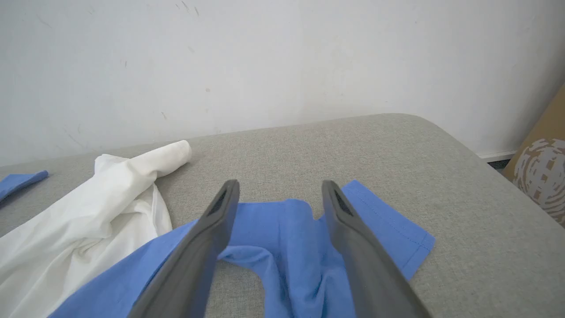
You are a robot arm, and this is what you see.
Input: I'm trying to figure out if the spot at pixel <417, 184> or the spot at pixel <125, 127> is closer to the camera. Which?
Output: spot at pixel <417, 184>
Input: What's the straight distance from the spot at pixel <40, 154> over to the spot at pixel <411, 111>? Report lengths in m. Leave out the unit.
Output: 1.029
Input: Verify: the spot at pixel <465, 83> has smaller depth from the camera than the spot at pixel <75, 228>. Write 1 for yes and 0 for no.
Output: 0
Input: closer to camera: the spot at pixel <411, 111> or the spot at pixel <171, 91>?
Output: spot at pixel <171, 91>
